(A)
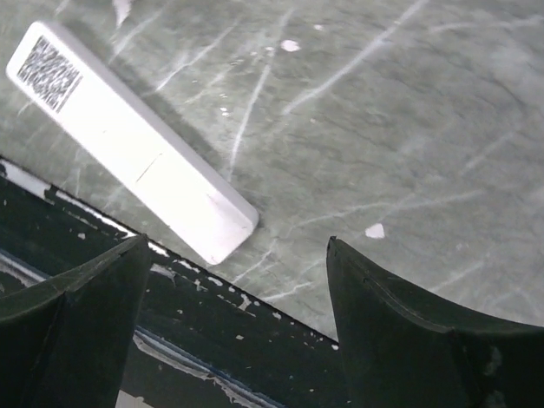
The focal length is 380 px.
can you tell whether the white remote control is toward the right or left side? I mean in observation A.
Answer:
Left.
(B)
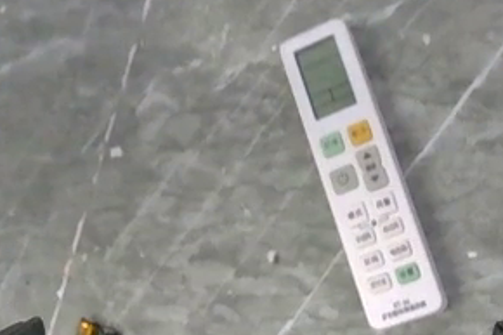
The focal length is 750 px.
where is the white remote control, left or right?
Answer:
Right.
